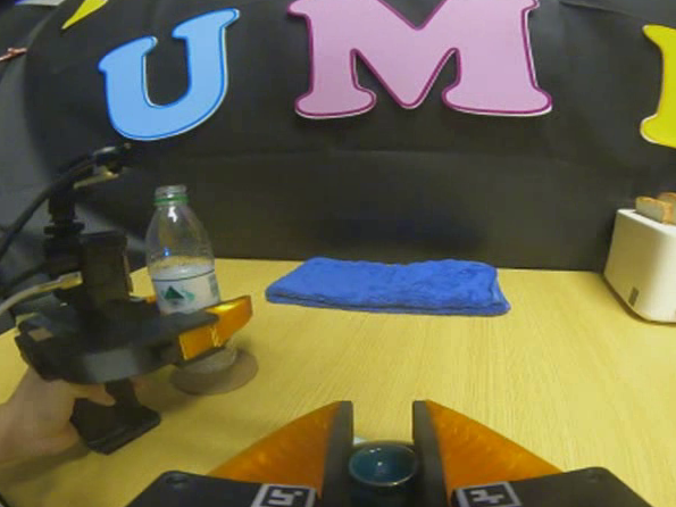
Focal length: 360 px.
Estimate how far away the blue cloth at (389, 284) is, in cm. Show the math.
Real span ≈ 34.9 cm
Opposite edges: (278, 281), (499, 288)
Apparent span = sqrt((499 - 278)^2 + (288 - 281)^2) = 221 px
Distance = focal length * real span / apparent span = 360 * 34.9 / 221 = 56.9 cm
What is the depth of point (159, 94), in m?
0.546
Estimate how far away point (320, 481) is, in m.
0.080
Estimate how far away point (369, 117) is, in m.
0.534
